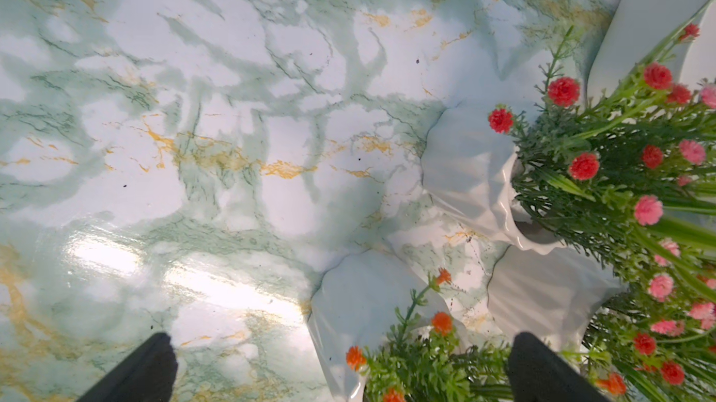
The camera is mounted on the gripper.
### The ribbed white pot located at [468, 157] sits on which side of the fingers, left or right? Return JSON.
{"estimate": "right"}

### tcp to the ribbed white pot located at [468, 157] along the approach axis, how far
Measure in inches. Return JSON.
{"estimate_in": 5.3}

